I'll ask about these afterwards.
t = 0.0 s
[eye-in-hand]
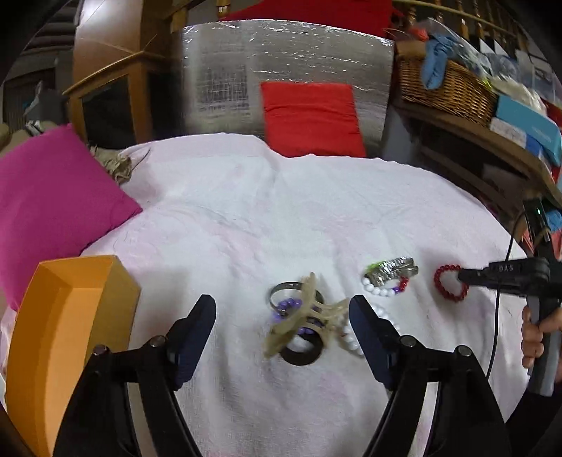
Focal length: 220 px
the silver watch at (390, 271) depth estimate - 25 centimetres
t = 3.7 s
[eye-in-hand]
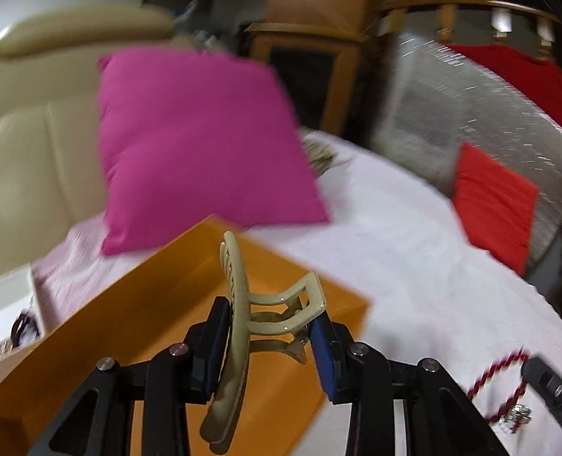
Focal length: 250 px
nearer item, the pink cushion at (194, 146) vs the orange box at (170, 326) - the orange box
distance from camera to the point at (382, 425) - 4 centimetres
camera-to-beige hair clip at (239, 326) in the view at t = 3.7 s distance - 10 centimetres
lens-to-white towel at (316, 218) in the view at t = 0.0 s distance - 35 centimetres
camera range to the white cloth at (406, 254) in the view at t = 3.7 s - 43 centimetres
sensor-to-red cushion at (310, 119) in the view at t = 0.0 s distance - 74 centimetres
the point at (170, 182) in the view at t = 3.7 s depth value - 28 centimetres
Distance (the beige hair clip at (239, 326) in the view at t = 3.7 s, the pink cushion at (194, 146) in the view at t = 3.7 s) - 26 centimetres
